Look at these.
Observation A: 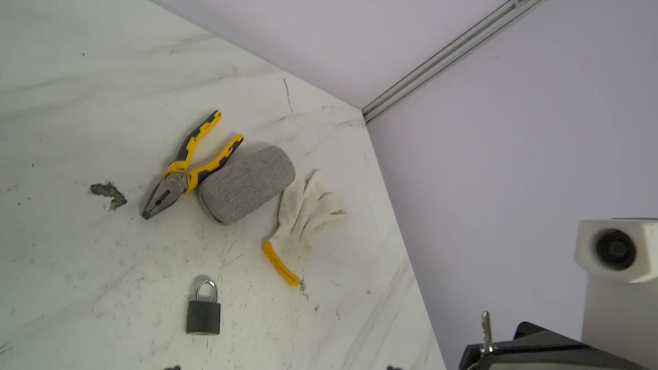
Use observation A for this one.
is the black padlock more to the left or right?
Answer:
left
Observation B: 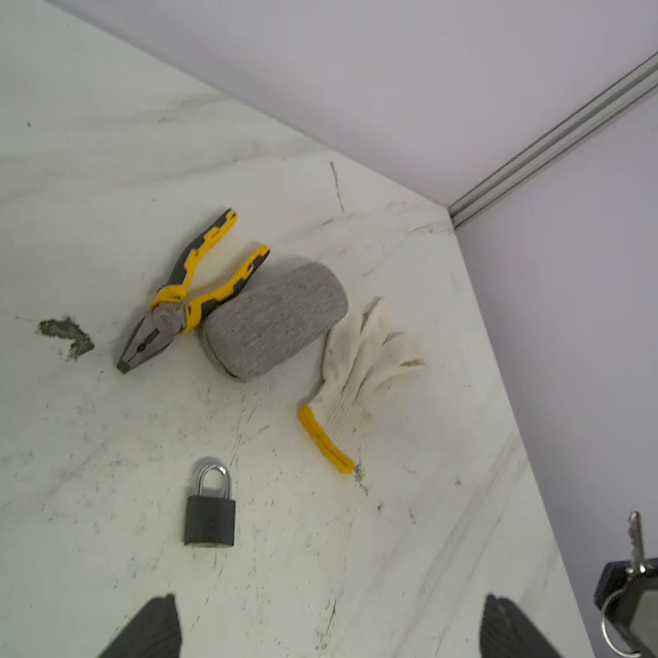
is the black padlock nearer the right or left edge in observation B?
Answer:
left
